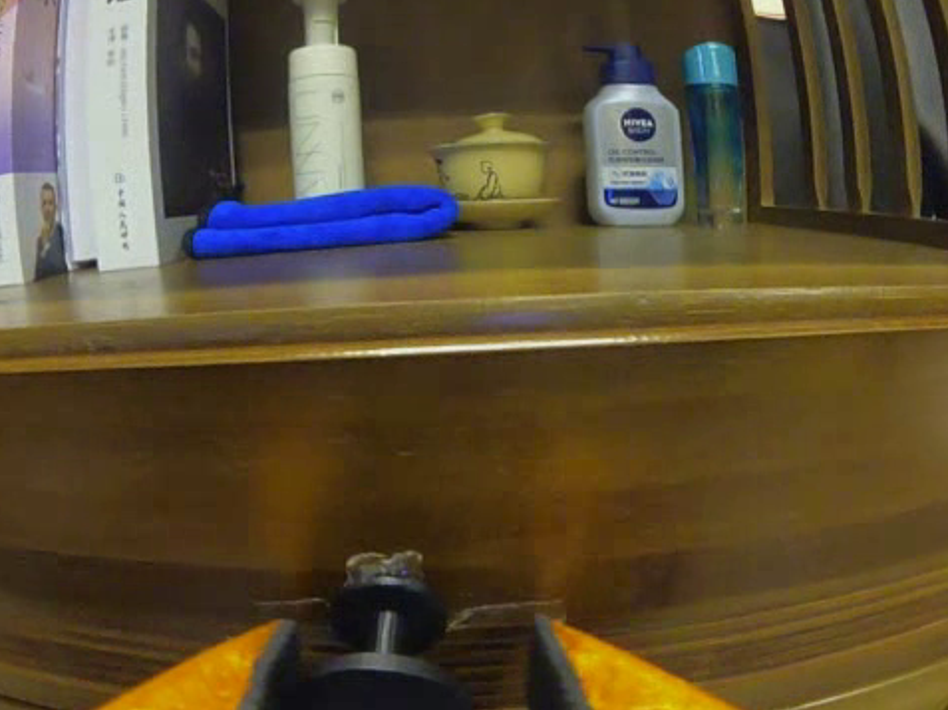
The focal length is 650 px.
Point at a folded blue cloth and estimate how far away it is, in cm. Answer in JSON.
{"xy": [326, 219], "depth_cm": 31.5}
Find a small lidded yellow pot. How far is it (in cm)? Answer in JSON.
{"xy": [491, 168], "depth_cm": 36.8}
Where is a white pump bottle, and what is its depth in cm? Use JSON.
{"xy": [326, 94], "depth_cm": 34.6}
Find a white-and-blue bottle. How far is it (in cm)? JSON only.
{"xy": [632, 146], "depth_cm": 36.4}
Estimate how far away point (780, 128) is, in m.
0.403
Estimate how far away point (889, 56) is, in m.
0.239
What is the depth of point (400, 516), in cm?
14.3
